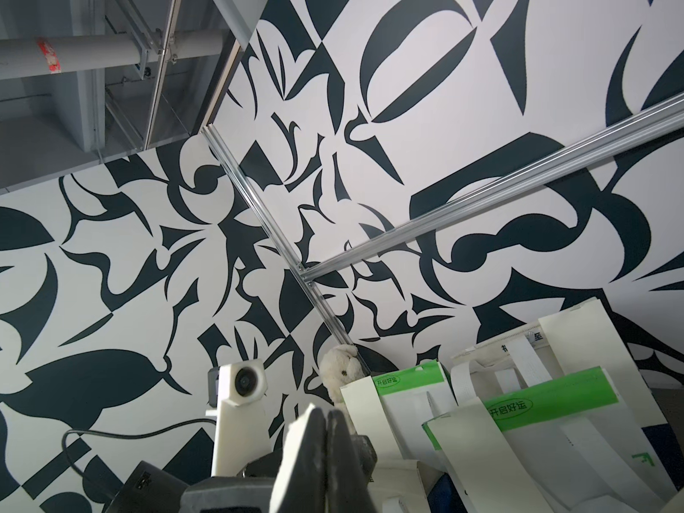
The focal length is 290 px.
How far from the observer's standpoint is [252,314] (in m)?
0.850

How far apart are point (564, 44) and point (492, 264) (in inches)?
13.36

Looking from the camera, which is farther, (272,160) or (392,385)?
(272,160)

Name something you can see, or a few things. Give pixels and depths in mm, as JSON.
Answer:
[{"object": "green-and-white bags", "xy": [518, 413], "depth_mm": 310}]

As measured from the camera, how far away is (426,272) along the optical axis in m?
0.689

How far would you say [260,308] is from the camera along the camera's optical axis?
87.1cm

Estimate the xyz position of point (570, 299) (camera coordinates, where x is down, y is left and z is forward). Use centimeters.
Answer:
(7.2, -41.3, 52.8)

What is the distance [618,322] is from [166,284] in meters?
0.952

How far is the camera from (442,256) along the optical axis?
64.2cm

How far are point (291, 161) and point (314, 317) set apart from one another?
48.3 cm

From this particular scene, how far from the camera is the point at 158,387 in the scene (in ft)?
2.199

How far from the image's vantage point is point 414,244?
0.671 metres

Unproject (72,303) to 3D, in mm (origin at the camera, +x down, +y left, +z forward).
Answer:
(95, 584, 608)

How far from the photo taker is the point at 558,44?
1.238 feet

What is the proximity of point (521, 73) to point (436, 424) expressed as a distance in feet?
1.492

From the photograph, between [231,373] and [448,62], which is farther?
[448,62]

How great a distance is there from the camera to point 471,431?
0.327 m

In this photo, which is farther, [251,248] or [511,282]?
[251,248]
